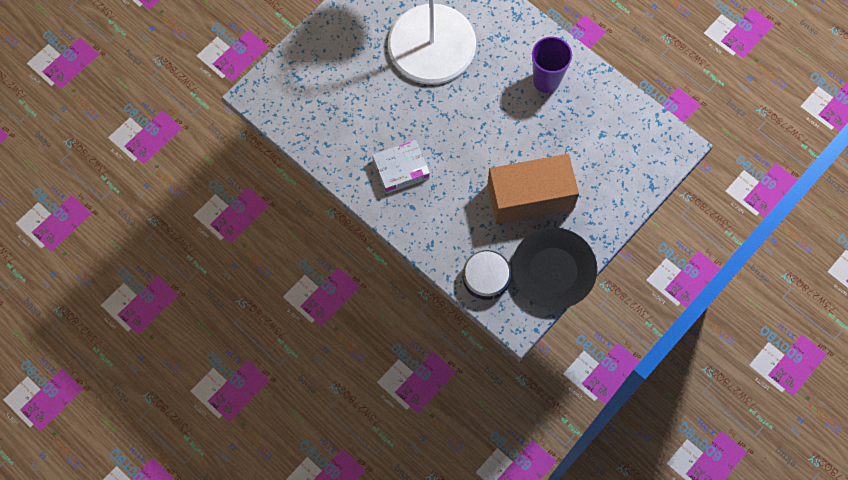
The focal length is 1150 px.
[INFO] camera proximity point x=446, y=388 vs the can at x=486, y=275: the can at x=486, y=275
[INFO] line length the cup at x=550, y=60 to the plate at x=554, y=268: 0.40m
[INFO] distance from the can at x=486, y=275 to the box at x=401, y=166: 0.26m
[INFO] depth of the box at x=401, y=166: 2.10m
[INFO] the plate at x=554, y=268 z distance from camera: 2.06m
